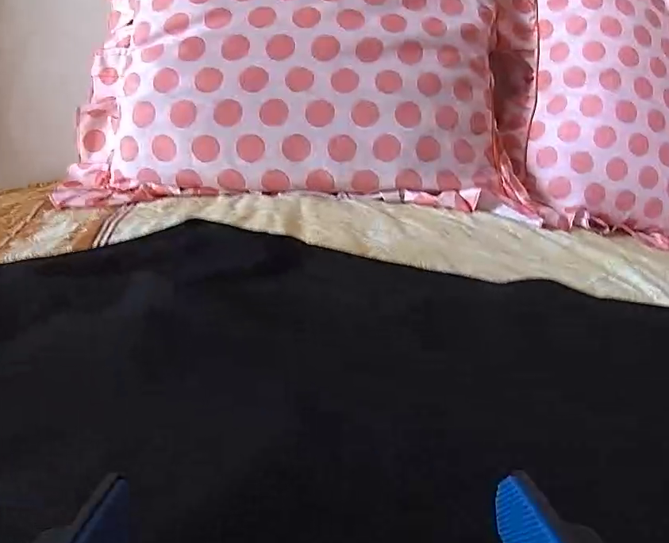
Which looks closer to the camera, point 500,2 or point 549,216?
point 549,216

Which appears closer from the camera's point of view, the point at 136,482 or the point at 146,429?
the point at 136,482

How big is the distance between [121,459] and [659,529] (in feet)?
0.626

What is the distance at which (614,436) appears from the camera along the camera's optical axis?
176 mm

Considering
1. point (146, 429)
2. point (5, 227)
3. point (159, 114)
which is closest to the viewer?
point (146, 429)

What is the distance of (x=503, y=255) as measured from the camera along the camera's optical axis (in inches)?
14.77

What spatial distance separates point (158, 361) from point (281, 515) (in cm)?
9.6

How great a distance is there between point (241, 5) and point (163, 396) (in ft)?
1.347

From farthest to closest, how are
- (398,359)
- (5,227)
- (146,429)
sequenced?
1. (5,227)
2. (398,359)
3. (146,429)

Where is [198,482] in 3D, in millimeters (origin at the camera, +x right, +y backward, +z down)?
(-42, -134, 63)

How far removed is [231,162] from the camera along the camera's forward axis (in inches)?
17.96

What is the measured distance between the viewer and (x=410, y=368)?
0.212 meters

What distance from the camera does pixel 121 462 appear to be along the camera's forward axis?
0.139 m

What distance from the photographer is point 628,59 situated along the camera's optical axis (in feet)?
1.489

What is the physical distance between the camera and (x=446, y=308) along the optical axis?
25.7 cm

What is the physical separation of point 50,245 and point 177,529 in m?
0.303

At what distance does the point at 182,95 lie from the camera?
1.431 feet

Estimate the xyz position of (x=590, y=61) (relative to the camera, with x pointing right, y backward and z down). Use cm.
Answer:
(29.1, -47.2, -25.4)

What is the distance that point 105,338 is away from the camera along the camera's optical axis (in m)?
0.205

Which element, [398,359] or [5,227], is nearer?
[398,359]

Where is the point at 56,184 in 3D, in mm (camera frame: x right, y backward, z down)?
(-317, -495, -113)

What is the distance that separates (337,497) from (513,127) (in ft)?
1.747

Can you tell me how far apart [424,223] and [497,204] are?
0.347ft
